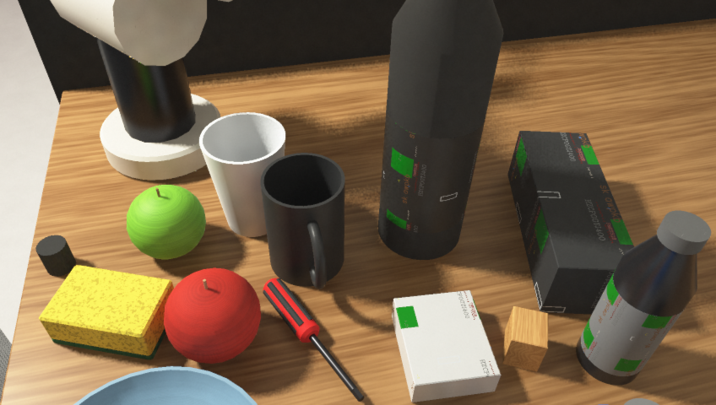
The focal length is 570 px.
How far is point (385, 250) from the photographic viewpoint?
59.0 cm

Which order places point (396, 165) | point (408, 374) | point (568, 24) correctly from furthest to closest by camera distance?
point (568, 24) > point (396, 165) > point (408, 374)

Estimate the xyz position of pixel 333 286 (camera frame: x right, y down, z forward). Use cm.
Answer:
(-2.4, 8.2, 55.4)

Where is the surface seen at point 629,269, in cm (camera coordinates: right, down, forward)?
(19.9, 4.9, 41.8)

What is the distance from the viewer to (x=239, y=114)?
0.570 m

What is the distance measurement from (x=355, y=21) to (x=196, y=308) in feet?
1.745

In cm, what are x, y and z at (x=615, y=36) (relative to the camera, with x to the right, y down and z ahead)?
(42.7, -27.5, 94.4)

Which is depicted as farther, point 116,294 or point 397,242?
point 397,242

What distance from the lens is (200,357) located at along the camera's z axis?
45.6cm

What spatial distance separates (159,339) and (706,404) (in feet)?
1.535

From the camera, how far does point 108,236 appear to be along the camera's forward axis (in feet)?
1.949

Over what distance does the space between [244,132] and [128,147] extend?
0.158 metres

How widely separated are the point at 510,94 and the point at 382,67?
0.193 meters

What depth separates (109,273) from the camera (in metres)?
0.511

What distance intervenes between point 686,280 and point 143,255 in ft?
1.582

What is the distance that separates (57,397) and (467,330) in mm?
343

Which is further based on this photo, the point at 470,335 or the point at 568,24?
the point at 568,24

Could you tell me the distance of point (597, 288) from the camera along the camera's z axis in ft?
1.671

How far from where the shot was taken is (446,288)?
55.6 cm

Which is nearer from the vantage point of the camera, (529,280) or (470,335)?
(470,335)

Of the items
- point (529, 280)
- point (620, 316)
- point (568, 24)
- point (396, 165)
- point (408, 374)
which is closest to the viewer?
point (620, 316)

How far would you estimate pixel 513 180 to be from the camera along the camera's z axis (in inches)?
25.67

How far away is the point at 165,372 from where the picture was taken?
1.470ft
